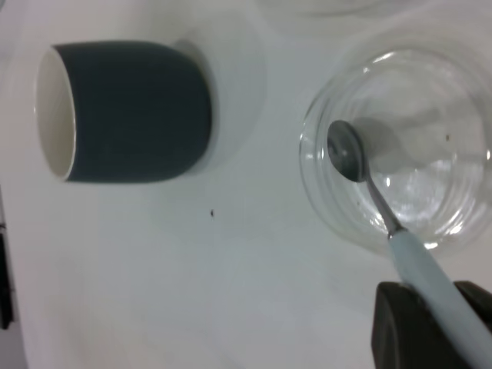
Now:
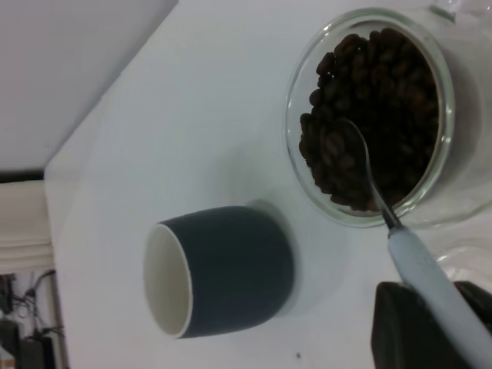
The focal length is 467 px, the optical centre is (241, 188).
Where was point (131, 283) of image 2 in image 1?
hidden
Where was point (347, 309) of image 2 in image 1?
[261, 154]
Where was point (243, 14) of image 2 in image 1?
out of view
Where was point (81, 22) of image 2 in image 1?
out of view
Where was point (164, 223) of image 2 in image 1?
[53, 45]
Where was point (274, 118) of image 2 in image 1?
out of view
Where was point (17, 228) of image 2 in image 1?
out of view
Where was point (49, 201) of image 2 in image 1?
out of view
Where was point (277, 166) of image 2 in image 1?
out of view
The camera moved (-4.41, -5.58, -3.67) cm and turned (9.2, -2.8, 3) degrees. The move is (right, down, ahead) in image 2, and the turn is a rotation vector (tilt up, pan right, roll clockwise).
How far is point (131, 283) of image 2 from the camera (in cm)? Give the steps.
In image 1: hidden, so can't triangulate
Depth ≈ 60.0 cm
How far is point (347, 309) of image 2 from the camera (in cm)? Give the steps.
In image 1: (261, 154)
Lens distortion: small
With the camera's turn undone = (261, 154) rotated by (-9.2, 2.8, -3) degrees = (284, 228)
Parallax in y = 228 - 309 = -81 px
Pixels from centre = 228 - 188 = 40 px
Depth = (focal length × move down - pixels from centre × move ahead) / parallax = (467 × (-5.58) - 40 × (-3.67)) / (-81) = (-2605.86 - (-146.8)) / (-81) = -2459.06 / (-81) = 30.4 cm
